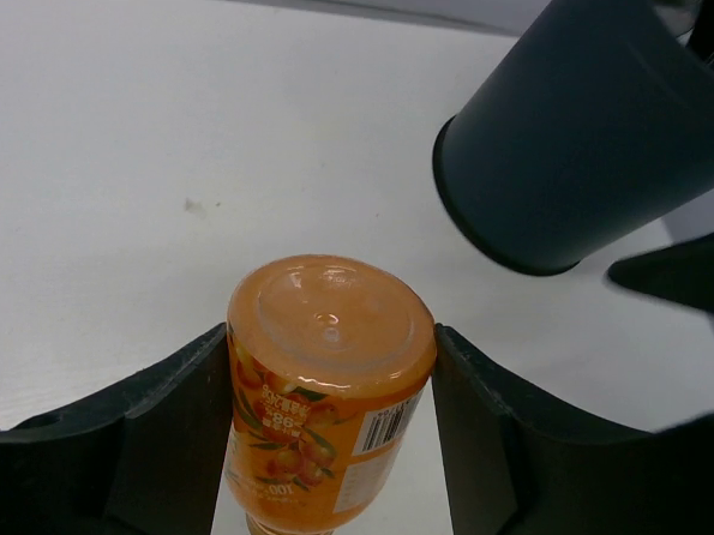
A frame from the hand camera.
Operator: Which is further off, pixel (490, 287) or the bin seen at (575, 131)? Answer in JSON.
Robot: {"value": "pixel (490, 287)"}
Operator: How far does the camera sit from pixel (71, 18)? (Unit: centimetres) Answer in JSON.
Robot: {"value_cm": 46.1}
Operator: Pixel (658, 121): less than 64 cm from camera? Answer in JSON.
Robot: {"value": true}
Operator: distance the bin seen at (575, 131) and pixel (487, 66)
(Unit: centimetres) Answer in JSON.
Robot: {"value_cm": 34.9}
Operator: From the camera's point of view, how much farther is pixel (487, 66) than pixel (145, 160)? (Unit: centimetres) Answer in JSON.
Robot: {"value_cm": 24.5}
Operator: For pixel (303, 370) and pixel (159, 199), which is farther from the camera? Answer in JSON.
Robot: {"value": "pixel (159, 199)"}
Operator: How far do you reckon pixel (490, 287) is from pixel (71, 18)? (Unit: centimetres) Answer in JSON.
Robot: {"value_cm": 50.5}
